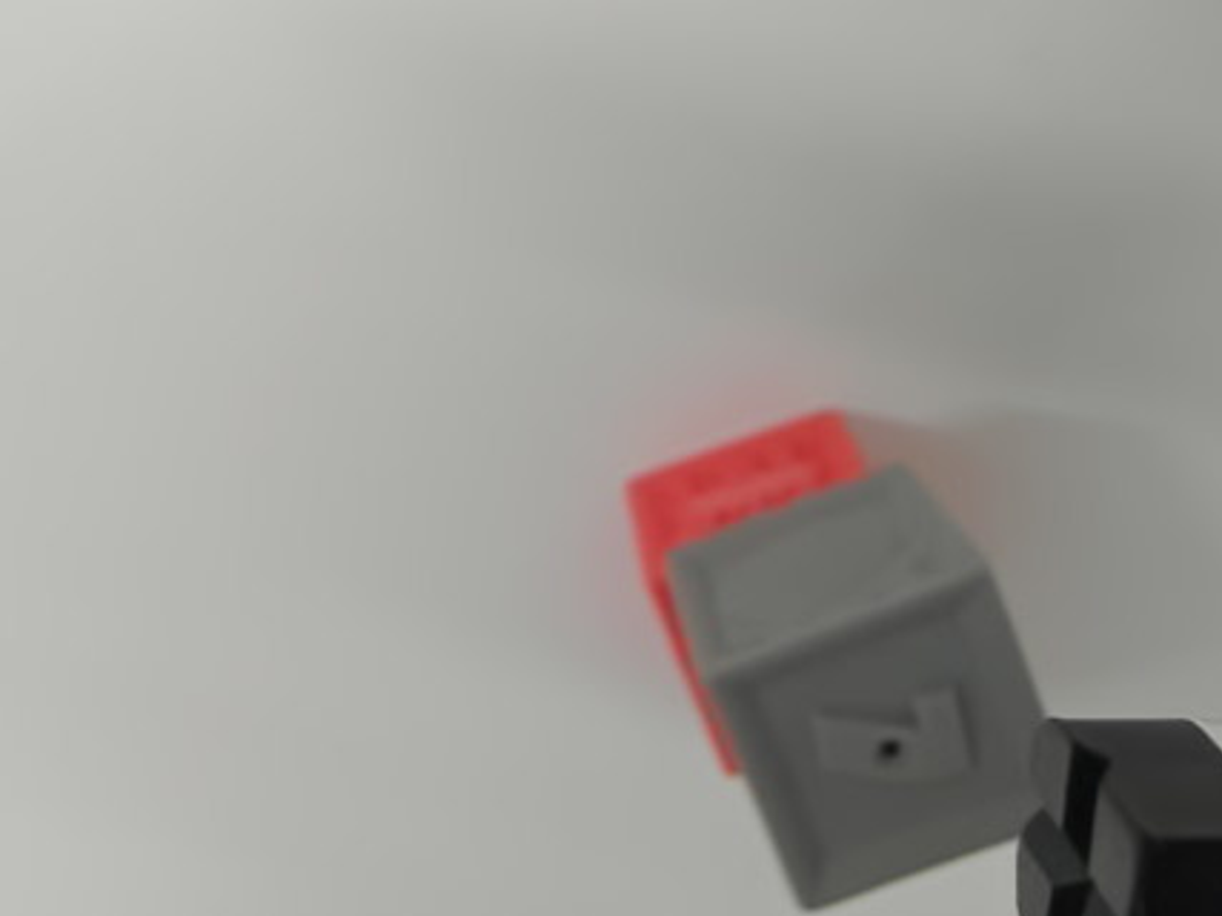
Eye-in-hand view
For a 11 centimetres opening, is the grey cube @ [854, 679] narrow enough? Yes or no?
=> yes
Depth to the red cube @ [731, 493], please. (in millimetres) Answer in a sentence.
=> Seen from the camera, the red cube @ [731, 493] lies at a depth of 335 millimetres.
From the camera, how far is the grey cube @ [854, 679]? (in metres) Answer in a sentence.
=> The grey cube @ [854, 679] is at a depth of 0.259 metres.
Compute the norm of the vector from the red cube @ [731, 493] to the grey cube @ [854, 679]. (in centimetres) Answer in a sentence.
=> The straight-line distance between the red cube @ [731, 493] and the grey cube @ [854, 679] is 8.1 centimetres.
